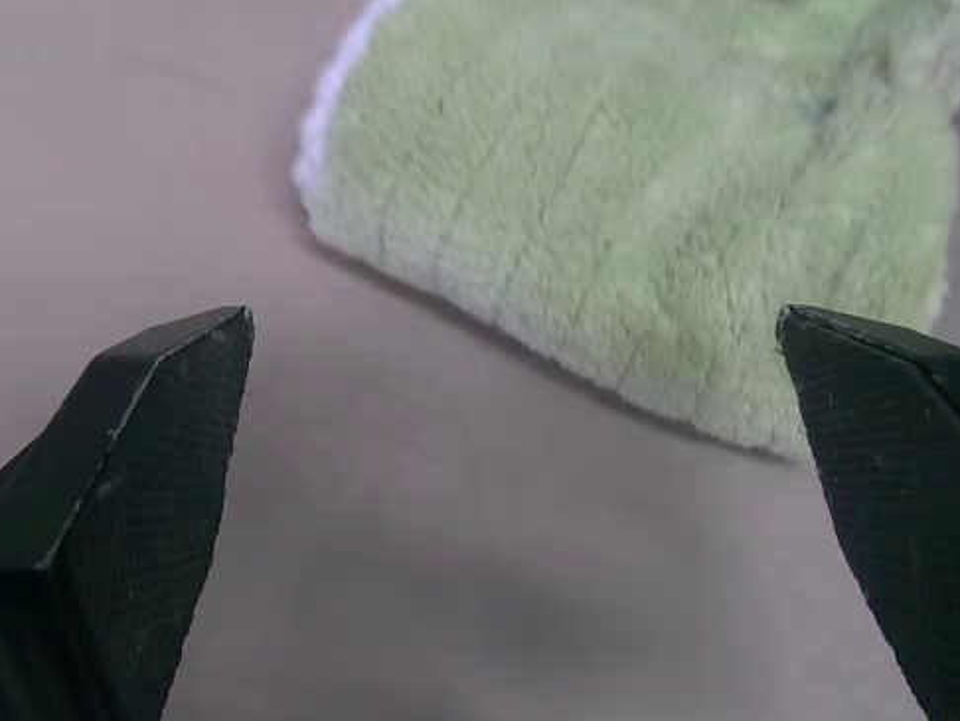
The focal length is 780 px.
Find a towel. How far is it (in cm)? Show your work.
Position in the image: (682, 168)
Opposite edges: (347, 33), (957, 182)
Span in pixels = sqrt((957 - 347)^2 + (182 - 33)^2) = 628 px
Real span: about 12.4 cm
Distance = focal length * real span / span in pixels = 780 * 12.4 / 628 = 15.4 cm
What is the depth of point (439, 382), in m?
0.143
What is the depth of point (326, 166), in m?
0.154
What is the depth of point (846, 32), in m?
0.177
